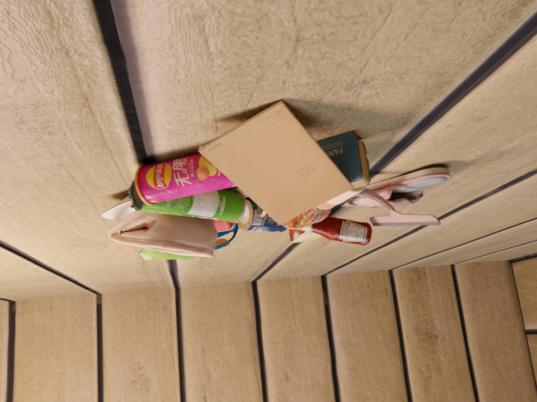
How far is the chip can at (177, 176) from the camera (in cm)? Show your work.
Edge pixels: (132, 197), (228, 177)
Physical size across the line of sight ≈ 16.5 cm
Apparent size = √((228 - 132)² + (197 - 177)²) = 98 px
Focal length ≈ 510 px
Depth = focal length × physical size / apparent size = 510 × 16.5 / 98 = 85.9 cm
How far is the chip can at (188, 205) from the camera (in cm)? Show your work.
Edge pixels: (129, 193), (244, 207)
Physical size across the line of sight ≈ 23.1 cm
Apparent size = √((244 - 129)² + (207 - 193)²) = 116 px
Depth = focal length × physical size / apparent size = 510 × 23.1 / 116 = 101.6 cm
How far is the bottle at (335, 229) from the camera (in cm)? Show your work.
Edge pixels: (290, 230), (371, 235)
Physical size across the line of sight ≈ 19.4 cm
Apparent size = √((371 - 290)² + (235 - 230)²) = 81 px
Depth = focal length × physical size / apparent size = 510 × 19.4 / 81 = 122.1 cm
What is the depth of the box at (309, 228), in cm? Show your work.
Edge pixels: (285, 226), (330, 211)
Physical size across the line of sight ≈ 13.4 cm
Apparent size = √((330 - 285)² + (226 - 211)²) = 47 px
Depth = focal length × physical size / apparent size = 510 × 13.4 / 47 = 145.4 cm
